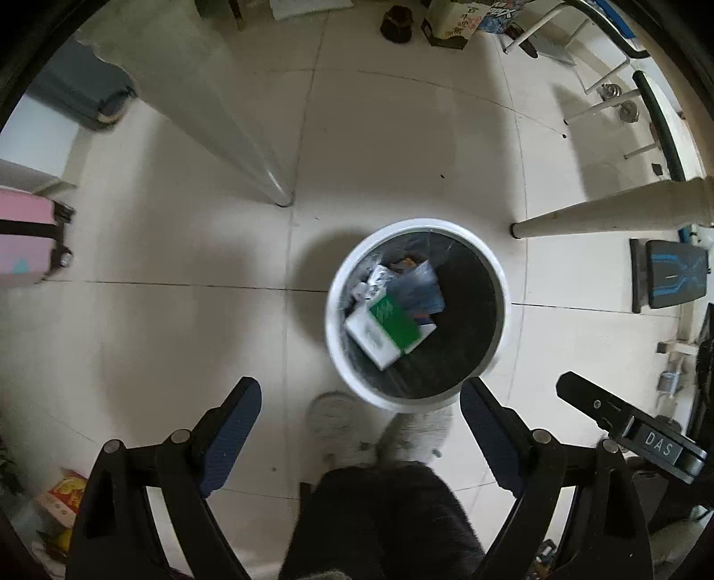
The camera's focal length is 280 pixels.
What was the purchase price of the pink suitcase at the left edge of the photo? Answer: The photo cannot show this.
Looking at this photo, what's the depth of the floor located at x=188, y=339 in cm? Answer: 55.0cm
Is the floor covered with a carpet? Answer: No, the floor is covered with pale tiles.
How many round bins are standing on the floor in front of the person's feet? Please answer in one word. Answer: One
